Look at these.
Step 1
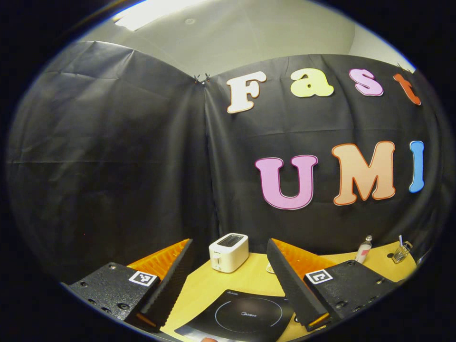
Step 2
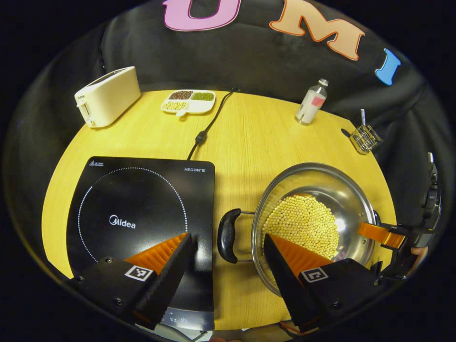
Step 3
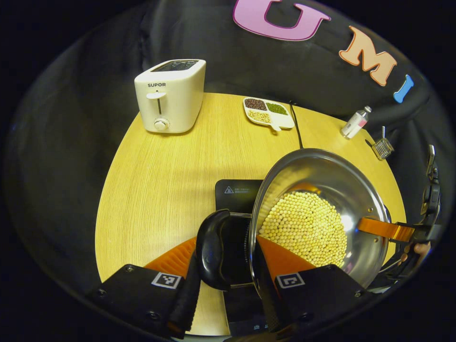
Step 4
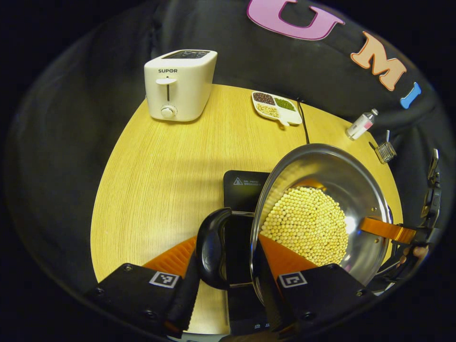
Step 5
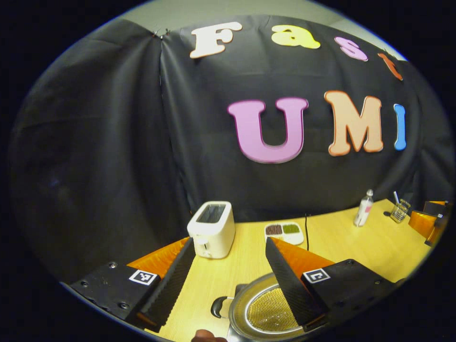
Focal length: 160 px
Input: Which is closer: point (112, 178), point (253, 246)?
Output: point (112, 178)
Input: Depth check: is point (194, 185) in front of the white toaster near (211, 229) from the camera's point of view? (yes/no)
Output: No
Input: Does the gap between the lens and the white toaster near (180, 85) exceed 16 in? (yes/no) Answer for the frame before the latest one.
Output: No
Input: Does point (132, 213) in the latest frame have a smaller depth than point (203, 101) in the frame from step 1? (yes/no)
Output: Yes
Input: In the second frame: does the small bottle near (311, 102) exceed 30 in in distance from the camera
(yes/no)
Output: No
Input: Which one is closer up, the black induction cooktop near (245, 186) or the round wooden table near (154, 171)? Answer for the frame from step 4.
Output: black induction cooktop
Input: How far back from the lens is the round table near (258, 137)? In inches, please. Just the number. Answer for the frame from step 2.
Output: 14.6
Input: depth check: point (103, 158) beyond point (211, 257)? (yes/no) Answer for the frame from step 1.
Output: No
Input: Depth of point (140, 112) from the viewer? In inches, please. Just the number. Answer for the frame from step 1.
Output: 22.3
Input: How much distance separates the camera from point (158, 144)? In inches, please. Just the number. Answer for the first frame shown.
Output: 25.5
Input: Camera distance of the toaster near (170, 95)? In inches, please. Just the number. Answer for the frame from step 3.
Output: 9.1
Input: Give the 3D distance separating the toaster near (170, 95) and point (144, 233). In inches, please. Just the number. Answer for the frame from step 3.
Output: 10.8
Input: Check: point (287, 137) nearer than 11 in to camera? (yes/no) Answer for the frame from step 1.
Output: No
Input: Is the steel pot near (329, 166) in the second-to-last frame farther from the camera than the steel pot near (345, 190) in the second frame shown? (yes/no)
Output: No
